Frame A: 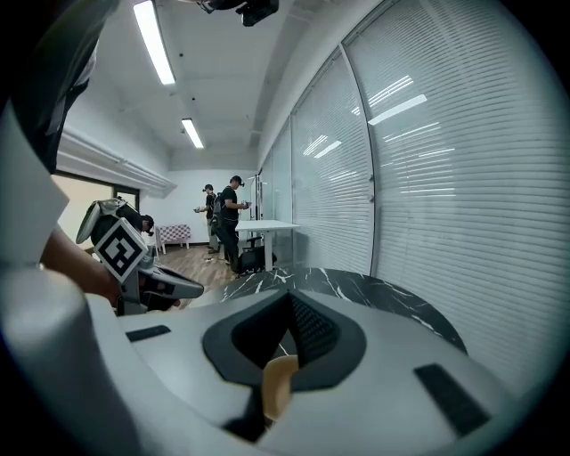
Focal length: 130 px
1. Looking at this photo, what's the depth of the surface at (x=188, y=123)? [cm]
187 cm.
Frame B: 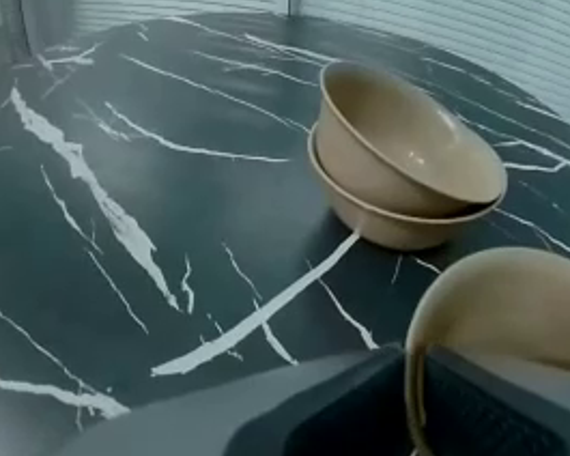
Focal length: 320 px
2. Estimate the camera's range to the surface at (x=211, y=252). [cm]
19 cm.
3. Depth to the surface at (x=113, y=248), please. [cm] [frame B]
19 cm.
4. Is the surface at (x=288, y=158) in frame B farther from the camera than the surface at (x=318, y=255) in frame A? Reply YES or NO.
NO.
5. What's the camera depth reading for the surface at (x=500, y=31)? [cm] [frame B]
49 cm.
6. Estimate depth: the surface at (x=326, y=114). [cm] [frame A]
87 cm.
